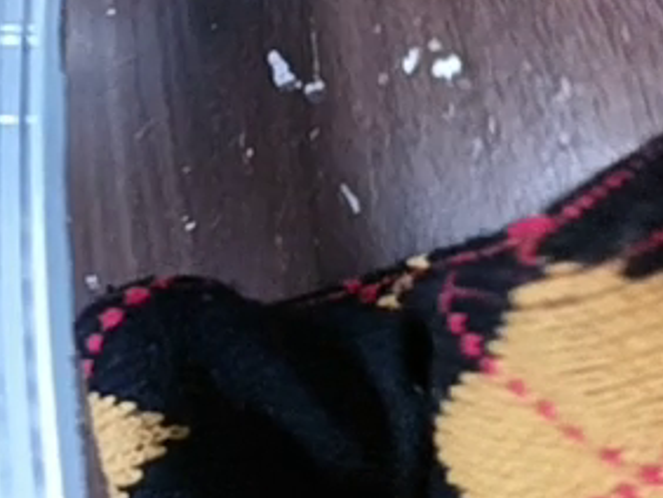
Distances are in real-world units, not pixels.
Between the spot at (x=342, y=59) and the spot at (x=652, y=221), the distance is 65 mm.
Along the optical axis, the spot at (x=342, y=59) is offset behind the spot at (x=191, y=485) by 39 mm.
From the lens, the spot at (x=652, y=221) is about 65 mm away.
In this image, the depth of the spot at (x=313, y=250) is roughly 120 mm.
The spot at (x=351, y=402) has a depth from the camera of 89 mm.
